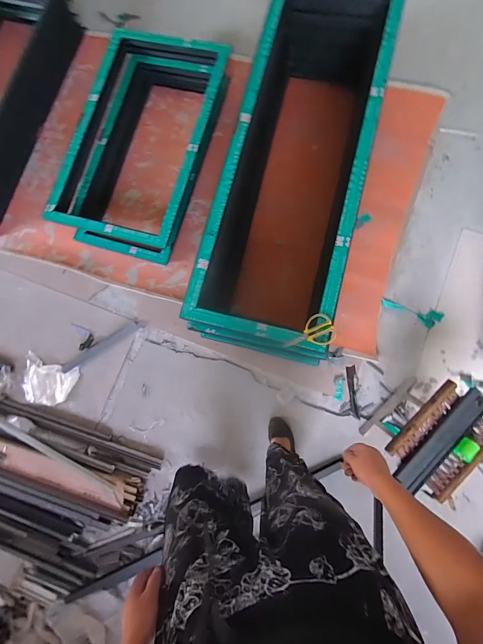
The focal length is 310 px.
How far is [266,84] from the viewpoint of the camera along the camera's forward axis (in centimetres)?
117.0

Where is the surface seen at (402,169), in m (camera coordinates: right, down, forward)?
(0.749, -0.710, 1.422)

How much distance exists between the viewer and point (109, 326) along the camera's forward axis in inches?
56.85

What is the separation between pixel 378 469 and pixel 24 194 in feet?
6.175

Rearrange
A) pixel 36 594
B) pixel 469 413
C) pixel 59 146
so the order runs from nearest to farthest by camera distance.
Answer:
1. pixel 469 413
2. pixel 36 594
3. pixel 59 146

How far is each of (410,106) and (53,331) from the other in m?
1.927

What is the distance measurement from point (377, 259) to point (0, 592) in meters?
2.145

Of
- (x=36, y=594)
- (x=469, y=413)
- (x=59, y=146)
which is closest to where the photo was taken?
(x=469, y=413)

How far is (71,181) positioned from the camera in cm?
137.5

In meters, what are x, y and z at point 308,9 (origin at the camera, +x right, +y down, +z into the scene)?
(0.273, -1.272, 1.247)

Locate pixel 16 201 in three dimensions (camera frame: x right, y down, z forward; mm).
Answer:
(-1134, -607, 1540)

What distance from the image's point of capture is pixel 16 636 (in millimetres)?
1220

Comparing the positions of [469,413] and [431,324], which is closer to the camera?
[469,413]

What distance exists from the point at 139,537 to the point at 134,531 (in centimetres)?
3.7

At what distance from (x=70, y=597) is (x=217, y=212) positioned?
1614mm

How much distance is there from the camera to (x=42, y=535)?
4.320 ft

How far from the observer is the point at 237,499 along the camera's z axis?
841 millimetres

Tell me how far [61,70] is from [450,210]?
6.841ft

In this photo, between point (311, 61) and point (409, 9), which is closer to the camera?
point (311, 61)

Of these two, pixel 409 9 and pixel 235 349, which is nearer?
pixel 235 349

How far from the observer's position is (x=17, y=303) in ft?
4.902

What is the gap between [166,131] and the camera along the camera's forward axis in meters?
1.564

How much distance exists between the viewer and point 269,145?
1.512m
